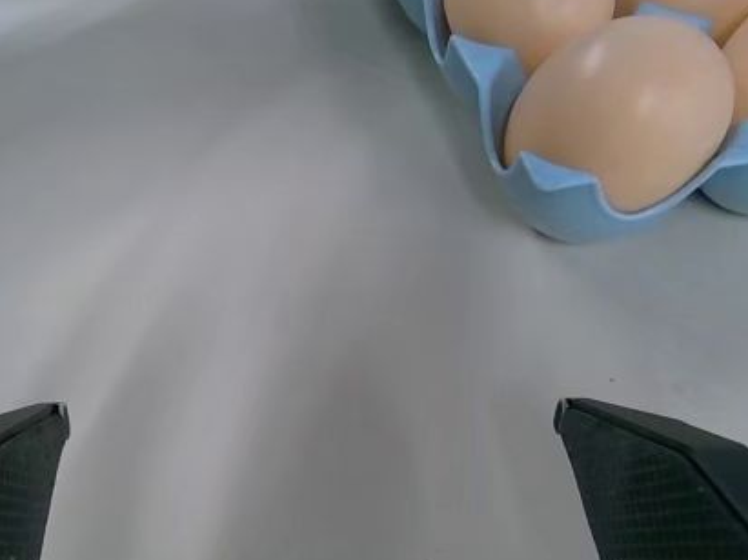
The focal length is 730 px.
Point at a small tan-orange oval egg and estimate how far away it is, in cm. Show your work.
Pixel: (630, 106)
Edges: (538, 71), (719, 143)
Span in the image = sqrt((719 - 538)**2 + (143 - 71)**2) = 195 px
True span ~ 4.0 cm
Distance from the camera = focal length * true span / span in the image = 730 * 4.0 / 195 = 15.0 cm
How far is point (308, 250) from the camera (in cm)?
18.0
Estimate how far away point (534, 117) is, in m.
0.159
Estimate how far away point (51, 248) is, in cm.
19.1
